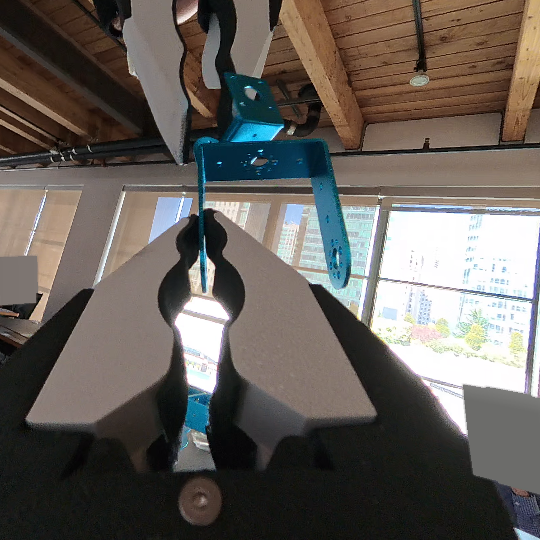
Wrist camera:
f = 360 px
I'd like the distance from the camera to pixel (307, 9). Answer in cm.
about 228 centimetres
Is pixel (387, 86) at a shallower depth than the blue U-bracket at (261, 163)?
nope
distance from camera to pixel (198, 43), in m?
about 2.86 metres
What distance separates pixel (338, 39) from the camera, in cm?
about 277 centimetres
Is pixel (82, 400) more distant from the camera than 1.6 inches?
yep
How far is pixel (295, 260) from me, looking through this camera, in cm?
about 412 centimetres
